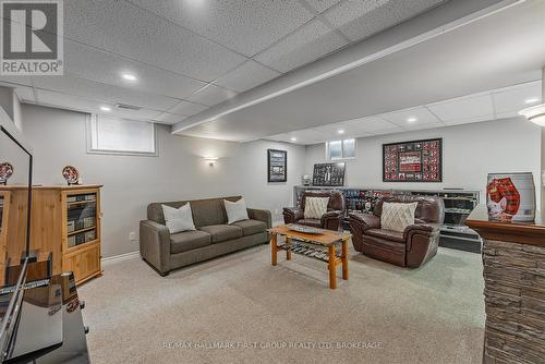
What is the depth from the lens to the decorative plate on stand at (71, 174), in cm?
309.0
